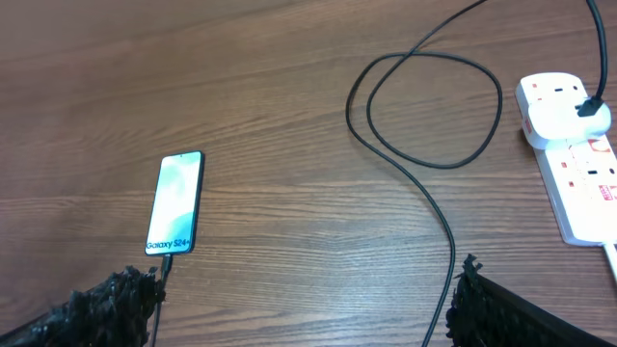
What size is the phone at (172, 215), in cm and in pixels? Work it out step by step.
Real size ≈ 15.5 cm
Edge pixels: (168, 253), (181, 154)
Size in pixels = sqrt((181 - 168)^2 + (253 - 154)^2) = 100 px
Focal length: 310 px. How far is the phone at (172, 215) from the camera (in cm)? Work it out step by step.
Distance = focal length * real size / size in pixels = 310 * 15.5 / 100 = 48.0 cm
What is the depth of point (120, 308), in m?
0.08
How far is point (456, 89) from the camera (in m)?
0.43
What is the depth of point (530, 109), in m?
0.34
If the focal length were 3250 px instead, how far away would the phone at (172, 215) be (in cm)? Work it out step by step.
Distance = focal length * real size / size in pixels = 3250 * 15.5 / 100 = 503.8 cm
